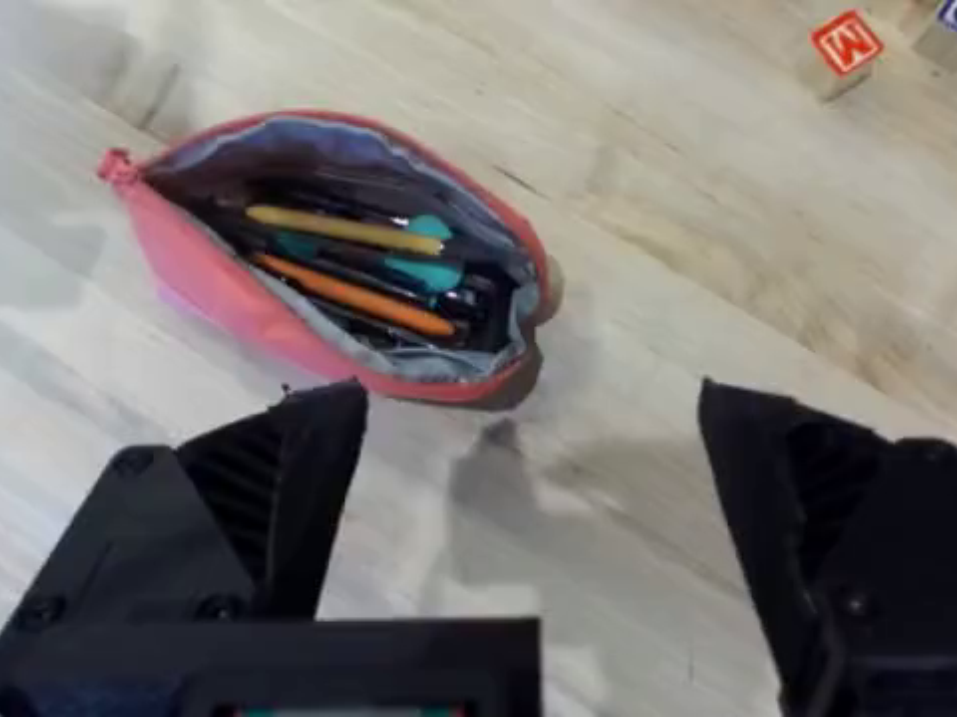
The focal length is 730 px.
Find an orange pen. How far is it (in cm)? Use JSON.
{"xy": [323, 285], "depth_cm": 37.9}
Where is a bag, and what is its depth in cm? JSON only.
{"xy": [367, 170], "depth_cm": 35.9}
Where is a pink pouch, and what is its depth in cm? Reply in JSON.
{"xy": [284, 142], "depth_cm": 33.6}
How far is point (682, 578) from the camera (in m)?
0.389
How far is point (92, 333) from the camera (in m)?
0.422
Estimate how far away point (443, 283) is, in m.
0.387
